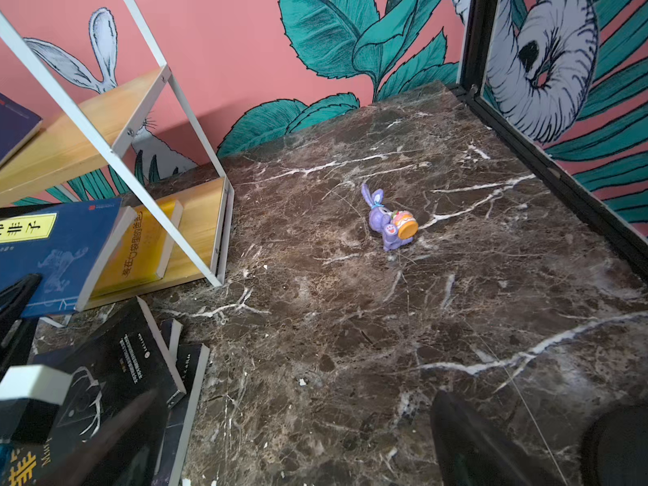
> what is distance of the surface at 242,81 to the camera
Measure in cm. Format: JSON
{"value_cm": 52.7}
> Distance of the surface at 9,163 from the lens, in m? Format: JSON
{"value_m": 0.275}
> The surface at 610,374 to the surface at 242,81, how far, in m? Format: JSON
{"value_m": 0.624}
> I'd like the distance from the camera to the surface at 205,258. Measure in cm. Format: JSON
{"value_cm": 36.4}
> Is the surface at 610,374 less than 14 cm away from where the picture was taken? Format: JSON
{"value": false}
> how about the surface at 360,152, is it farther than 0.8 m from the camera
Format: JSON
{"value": false}
